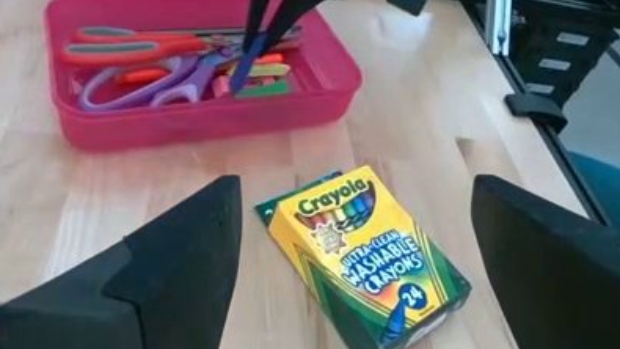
Determine the physical width of the yellow-green crayon box.
A) 4.0 inches
B) 1.9 inches
Answer: A
If I'm looking through this camera, how far away is the yellow-green crayon box?
A) 2.6 inches
B) 1.3 inches
C) 5.3 inches
D) 10.9 inches
Answer: D
